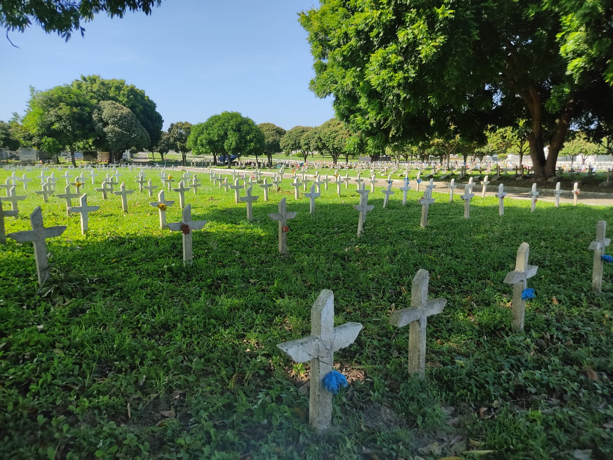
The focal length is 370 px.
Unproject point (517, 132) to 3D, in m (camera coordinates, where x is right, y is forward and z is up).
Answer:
(14.62, 25.50, 6.76)

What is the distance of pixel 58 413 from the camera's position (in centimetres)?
271

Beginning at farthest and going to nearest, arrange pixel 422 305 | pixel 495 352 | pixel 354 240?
1. pixel 354 240
2. pixel 495 352
3. pixel 422 305

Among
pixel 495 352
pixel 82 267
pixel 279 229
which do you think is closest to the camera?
pixel 495 352

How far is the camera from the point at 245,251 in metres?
7.06

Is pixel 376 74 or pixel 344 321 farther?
pixel 376 74

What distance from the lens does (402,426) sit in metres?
2.84

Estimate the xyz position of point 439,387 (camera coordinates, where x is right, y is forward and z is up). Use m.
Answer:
(1.20, 3.32, -1.42)

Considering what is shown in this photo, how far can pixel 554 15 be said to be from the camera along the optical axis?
516 inches

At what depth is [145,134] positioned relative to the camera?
163 feet

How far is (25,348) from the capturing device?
135 inches

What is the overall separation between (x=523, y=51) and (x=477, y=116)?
261 inches

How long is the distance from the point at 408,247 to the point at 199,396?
5471 mm

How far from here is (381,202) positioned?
14297 mm

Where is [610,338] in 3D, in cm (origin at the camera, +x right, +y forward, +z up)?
(338, 409, -121)

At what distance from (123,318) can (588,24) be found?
13111 millimetres

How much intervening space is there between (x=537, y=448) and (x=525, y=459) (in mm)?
130

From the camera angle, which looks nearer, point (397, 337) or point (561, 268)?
point (397, 337)

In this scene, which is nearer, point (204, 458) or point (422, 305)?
point (204, 458)

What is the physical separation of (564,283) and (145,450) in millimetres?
5961

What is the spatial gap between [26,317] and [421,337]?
162 inches

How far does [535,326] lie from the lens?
171 inches

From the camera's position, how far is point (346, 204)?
13.7m
